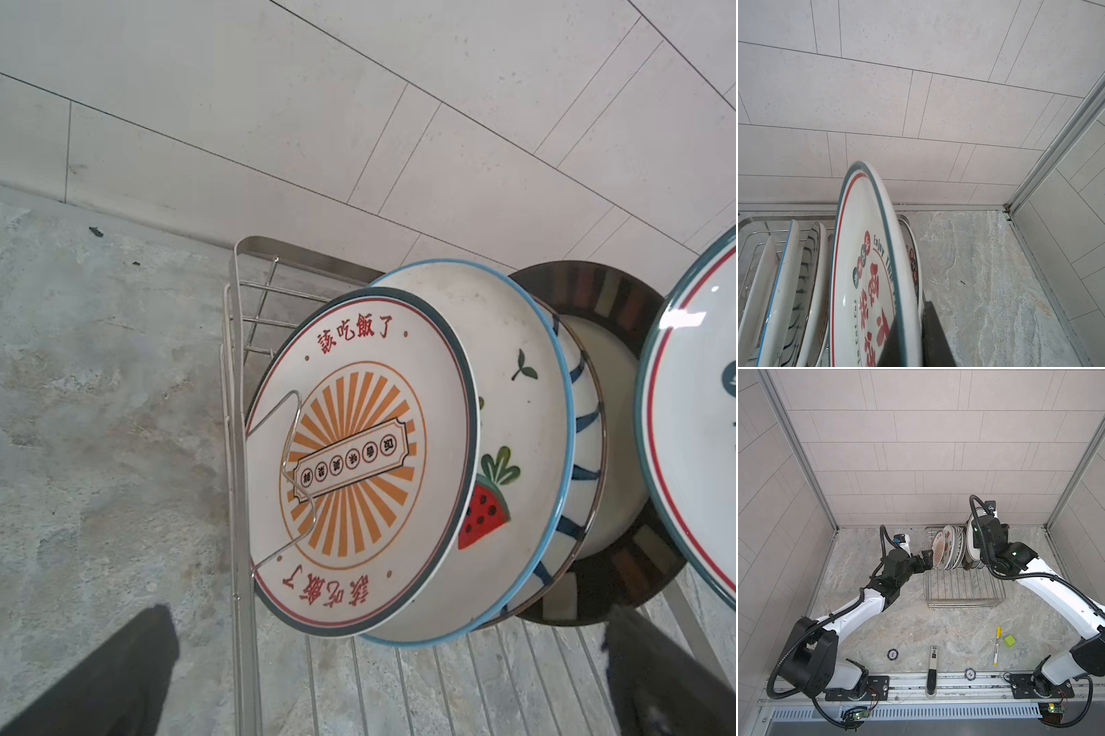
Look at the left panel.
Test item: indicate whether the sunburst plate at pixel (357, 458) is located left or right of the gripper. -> left
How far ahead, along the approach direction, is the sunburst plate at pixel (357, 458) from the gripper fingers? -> 15.0 cm
